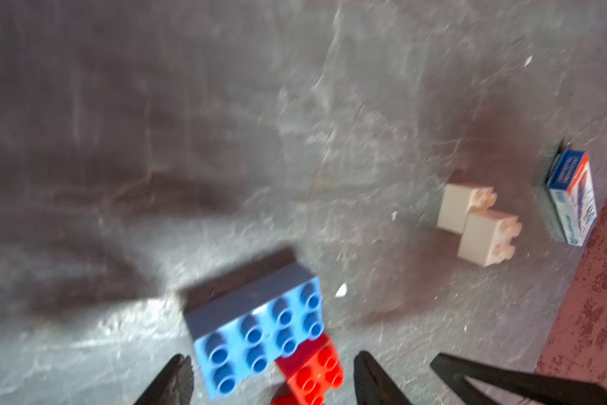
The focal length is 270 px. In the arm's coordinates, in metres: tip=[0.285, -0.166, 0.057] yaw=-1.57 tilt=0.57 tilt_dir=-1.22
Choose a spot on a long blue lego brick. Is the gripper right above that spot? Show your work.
Long blue lego brick: at (251, 328)
Going straight down, the gripper lands at: (239, 322)
Offset right in the picture ~ 0.003 m
Offset up in the picture ~ -0.002 m
Picture right, in the arm's axes = (cos(yaw), sin(yaw)) = (cos(-1.57), sin(-1.57)) = (0.001, -1.000)
Picture up, in the arm's axes = (-sin(yaw), cos(yaw)) = (1.000, 0.001)
Move = offset right * picture right + offset up * picture up = 0.003 * (0.001, -1.000) + (-0.002) * (1.000, 0.001) = (-0.002, -0.003) m
Goal = tip + move = (0.285, -0.166) + (-0.002, -0.003) = (0.283, -0.169) m
Distance to move = sqrt((-0.002)**2 + (-0.003)**2) = 0.004 m
Lined up (within 0.02 m)? 0.004 < 0.02, so yes
